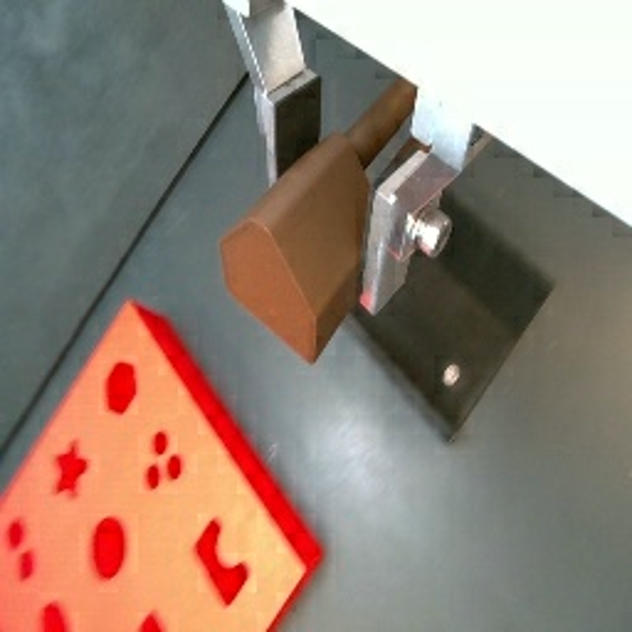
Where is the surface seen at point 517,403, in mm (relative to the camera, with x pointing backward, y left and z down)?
(-277, -151, 46)

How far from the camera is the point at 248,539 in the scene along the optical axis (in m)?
0.272

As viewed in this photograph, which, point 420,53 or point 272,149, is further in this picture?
point 272,149

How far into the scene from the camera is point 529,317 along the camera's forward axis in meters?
0.267

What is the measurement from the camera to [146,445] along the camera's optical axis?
0.311 m

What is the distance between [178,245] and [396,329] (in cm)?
23.3

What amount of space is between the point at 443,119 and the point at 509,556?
25.1 centimetres

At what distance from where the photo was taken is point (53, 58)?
0.351m

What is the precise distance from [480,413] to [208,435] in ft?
0.669

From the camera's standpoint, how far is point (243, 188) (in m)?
0.387

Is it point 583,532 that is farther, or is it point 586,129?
point 583,532

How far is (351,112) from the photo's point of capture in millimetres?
363

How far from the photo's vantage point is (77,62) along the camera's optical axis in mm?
358

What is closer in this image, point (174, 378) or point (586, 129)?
point (586, 129)

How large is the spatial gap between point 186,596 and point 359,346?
19.2 centimetres

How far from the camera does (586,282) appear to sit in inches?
10.90

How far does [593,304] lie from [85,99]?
453mm

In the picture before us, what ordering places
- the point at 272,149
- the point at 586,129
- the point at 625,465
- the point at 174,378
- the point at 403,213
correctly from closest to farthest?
1. the point at 586,129
2. the point at 403,213
3. the point at 272,149
4. the point at 625,465
5. the point at 174,378

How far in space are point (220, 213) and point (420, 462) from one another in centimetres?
25.7

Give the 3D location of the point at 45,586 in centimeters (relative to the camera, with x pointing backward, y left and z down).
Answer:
(-31.9, 21.9, 16.8)

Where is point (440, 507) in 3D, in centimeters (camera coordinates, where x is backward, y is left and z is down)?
(-28.1, -9.7, 10.4)

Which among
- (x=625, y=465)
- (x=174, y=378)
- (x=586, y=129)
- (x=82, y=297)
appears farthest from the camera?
(x=82, y=297)

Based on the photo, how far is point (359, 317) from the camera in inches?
12.52
